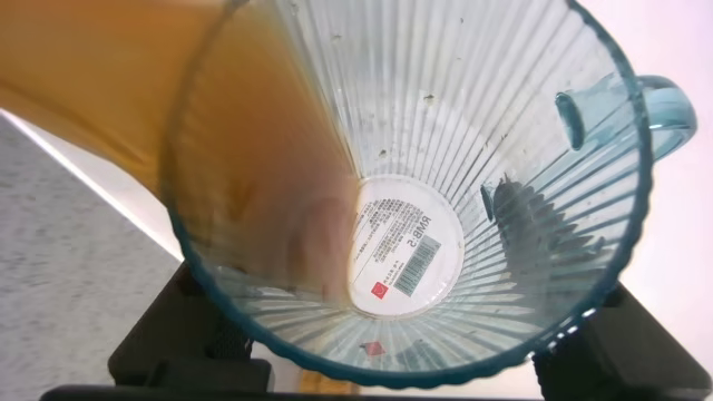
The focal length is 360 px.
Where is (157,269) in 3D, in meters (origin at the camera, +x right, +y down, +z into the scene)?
(-0.218, 0.072, 0.399)

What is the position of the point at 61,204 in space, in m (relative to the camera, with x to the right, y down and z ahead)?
(-0.229, 0.000, 0.280)

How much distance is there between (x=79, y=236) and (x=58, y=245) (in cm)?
1.9

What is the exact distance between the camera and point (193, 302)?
0.254 ft

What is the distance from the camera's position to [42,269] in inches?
10.60

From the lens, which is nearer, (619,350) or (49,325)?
(619,350)

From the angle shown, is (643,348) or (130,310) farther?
(130,310)

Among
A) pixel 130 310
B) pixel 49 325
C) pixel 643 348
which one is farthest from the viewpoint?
pixel 130 310

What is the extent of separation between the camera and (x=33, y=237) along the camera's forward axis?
0.261 metres

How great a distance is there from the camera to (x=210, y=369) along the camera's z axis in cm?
6.5

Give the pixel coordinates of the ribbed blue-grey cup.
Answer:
(446,167)

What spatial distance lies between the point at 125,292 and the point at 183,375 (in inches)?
13.93

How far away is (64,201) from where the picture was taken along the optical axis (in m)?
0.282

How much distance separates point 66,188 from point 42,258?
56 millimetres

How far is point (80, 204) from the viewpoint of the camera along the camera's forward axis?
0.297m

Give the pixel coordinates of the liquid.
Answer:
(167, 100)

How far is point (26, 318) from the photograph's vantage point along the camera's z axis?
0.261m

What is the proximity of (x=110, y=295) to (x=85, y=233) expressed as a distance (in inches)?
2.72

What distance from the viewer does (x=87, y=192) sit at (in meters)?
0.302
